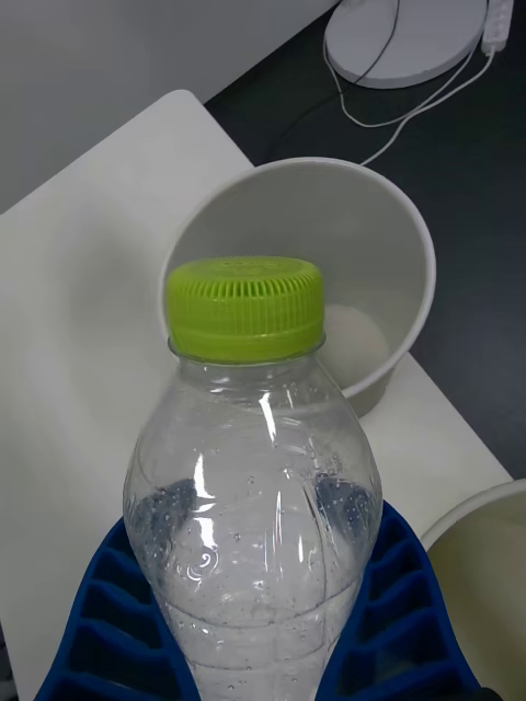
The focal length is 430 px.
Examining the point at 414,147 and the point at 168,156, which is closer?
the point at 168,156

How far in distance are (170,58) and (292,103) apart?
18.85 inches

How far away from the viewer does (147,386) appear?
585mm

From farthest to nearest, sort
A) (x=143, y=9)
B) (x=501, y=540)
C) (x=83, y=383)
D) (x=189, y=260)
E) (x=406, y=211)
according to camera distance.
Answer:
(x=143, y=9), (x=83, y=383), (x=501, y=540), (x=189, y=260), (x=406, y=211)

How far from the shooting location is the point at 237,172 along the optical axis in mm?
659

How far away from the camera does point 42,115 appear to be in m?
1.45

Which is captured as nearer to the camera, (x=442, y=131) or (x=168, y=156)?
(x=168, y=156)

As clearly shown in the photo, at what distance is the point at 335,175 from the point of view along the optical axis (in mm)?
344

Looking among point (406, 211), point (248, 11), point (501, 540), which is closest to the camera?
point (406, 211)

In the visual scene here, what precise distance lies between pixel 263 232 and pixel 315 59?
1.71 meters

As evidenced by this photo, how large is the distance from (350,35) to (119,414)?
1.77 meters

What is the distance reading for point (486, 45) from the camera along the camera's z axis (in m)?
1.49

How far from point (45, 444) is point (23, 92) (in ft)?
4.35

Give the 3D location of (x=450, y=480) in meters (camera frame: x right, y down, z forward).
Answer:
(0.201, 0.131, 0.446)

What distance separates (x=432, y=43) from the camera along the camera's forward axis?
151.8 cm

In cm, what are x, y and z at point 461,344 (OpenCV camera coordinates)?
(57.1, -2.8, 120.4)

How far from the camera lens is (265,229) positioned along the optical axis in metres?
0.41

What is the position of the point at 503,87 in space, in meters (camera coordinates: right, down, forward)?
(0.828, -0.904, 1.436)

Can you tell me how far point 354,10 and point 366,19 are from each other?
3.15 inches

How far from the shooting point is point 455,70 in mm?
1509

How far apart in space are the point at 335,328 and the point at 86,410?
1.180 ft

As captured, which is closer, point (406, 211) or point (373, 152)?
point (406, 211)

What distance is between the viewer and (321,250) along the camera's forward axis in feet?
1.45
